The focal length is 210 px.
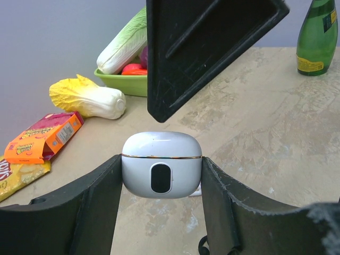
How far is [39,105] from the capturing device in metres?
0.595

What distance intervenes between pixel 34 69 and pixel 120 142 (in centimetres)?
34.6

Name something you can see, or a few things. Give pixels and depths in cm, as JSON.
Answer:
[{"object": "yellow cabbage", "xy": [87, 99], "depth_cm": 51.7}, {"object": "white charging case", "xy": [161, 165], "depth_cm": 12.8}, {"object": "green bottle", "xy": [317, 34], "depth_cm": 39.6}, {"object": "orange box", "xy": [42, 139], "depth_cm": 45.6}]

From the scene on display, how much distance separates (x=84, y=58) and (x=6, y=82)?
0.734ft

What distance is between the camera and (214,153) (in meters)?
0.361

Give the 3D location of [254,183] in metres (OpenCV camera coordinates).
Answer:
(0.117, 0.078, 0.296)

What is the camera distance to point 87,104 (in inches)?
20.72

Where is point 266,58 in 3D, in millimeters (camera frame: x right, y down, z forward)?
(256, -194, 565)

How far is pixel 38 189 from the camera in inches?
16.41

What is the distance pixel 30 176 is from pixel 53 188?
0.073 metres

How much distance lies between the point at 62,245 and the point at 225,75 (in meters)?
0.552

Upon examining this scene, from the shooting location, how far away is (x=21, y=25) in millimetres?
524

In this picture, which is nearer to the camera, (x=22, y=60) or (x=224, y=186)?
(x=224, y=186)

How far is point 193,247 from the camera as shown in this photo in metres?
0.254

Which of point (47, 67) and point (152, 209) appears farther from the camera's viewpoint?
point (47, 67)

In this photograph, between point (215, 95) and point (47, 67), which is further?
point (47, 67)

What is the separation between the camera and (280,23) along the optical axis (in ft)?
1.944

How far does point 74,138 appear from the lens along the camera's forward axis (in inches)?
20.68
